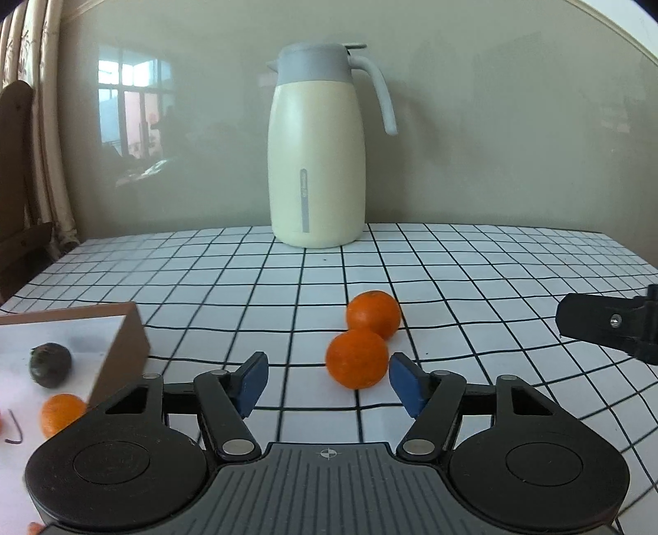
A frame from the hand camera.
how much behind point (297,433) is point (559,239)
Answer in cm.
27.6cm.
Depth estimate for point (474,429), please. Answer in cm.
15.2cm.
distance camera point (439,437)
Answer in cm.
6.4cm.
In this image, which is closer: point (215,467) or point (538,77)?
Point (215,467).
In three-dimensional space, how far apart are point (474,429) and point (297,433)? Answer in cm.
10.4cm.
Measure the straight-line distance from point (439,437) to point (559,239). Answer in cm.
55.6cm.
